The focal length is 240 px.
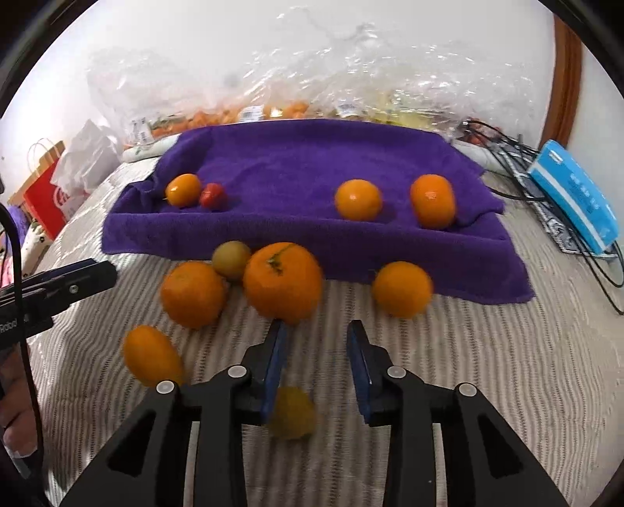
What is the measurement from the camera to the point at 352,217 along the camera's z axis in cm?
16.9

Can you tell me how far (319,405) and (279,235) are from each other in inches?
3.83

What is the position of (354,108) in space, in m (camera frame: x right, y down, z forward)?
(0.055, -0.225, 0.288)

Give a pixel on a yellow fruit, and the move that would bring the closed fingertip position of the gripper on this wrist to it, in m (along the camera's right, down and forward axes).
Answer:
(293, 417), offset (-0.011, 0.028, -0.042)

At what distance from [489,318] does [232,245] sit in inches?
6.94

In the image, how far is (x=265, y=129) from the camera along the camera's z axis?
27.6 cm

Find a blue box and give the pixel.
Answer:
(573, 195)

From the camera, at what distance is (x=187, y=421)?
0.061 metres

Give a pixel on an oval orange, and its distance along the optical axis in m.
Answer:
(152, 361), 0.097 m

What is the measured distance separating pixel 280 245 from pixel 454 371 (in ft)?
0.394

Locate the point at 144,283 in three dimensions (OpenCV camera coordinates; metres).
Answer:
(-0.138, 0.015, 0.158)

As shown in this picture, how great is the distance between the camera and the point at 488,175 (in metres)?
0.255

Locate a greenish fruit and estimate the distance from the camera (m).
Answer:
(231, 259), 0.139 m

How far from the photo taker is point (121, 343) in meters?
0.123

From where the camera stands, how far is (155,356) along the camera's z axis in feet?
0.326

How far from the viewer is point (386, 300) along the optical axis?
0.124 meters

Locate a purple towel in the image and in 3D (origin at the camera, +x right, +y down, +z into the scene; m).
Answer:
(304, 156), at (-0.013, -0.127, 0.260)

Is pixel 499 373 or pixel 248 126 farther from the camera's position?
pixel 248 126

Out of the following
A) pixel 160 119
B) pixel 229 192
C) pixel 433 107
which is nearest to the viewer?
pixel 229 192

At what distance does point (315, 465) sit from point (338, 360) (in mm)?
58

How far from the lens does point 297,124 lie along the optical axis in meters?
0.270

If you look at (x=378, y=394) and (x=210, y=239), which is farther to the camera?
(x=210, y=239)
